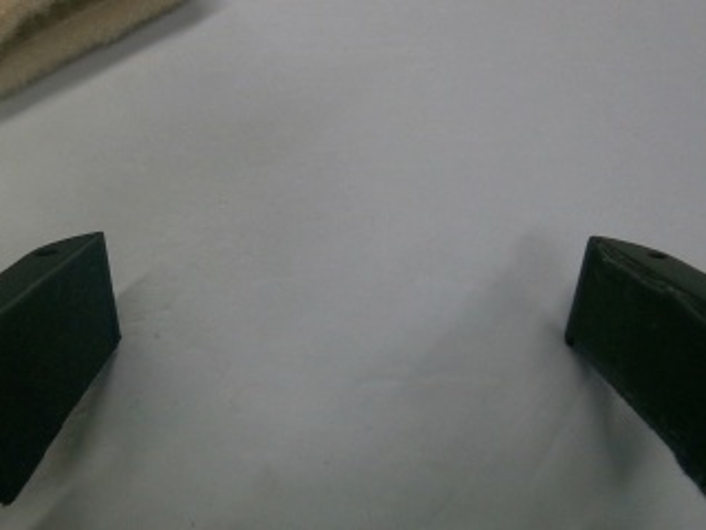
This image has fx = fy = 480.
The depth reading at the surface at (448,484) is 9.0 centimetres.
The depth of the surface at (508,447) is 9.4 centimetres.
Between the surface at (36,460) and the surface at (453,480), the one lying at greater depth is the surface at (453,480).
